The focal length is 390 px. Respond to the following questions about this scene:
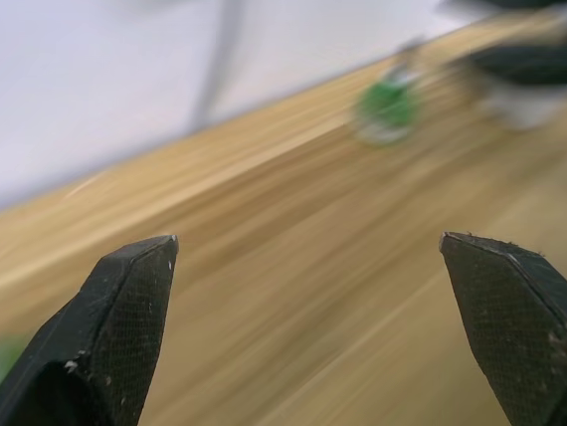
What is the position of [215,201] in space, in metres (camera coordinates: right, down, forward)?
(-0.050, -0.008, 0.286)

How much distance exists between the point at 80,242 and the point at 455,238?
0.781ft

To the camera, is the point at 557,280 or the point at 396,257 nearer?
the point at 557,280

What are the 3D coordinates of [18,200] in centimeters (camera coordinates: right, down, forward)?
(-18.2, -0.8, 26.7)

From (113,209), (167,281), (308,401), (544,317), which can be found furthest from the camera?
(113,209)

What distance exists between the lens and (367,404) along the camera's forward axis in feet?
0.66

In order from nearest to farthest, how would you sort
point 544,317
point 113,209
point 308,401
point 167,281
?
point 544,317 → point 167,281 → point 308,401 → point 113,209

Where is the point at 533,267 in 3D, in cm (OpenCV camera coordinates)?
(4.7, 1.0, 7.4)

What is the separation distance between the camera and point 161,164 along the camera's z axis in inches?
12.12

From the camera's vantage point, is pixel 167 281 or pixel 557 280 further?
pixel 167 281

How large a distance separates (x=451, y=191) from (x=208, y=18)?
215 millimetres

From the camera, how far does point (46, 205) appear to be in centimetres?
27.7

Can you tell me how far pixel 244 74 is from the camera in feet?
1.06

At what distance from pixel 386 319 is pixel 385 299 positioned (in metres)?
0.01

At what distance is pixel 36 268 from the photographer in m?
0.24

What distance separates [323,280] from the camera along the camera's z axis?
0.25 metres

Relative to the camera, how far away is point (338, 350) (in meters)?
0.22

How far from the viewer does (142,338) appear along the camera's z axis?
7.6 centimetres

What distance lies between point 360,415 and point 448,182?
188 millimetres

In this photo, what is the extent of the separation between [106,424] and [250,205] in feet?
0.74

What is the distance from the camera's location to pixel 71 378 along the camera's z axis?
0.185ft

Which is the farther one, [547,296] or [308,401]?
[308,401]
